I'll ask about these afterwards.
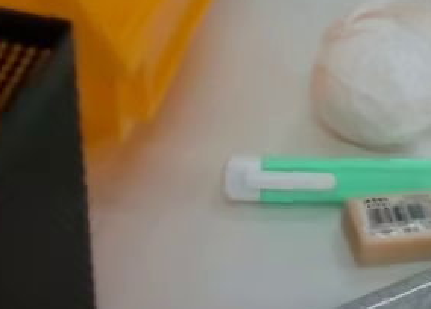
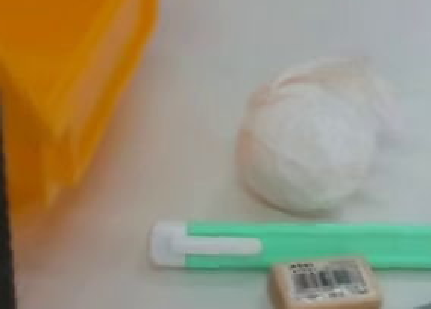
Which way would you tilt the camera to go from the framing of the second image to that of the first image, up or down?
Down
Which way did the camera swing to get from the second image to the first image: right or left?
Left
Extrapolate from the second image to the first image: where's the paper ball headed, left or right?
Right
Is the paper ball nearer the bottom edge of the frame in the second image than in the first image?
Yes
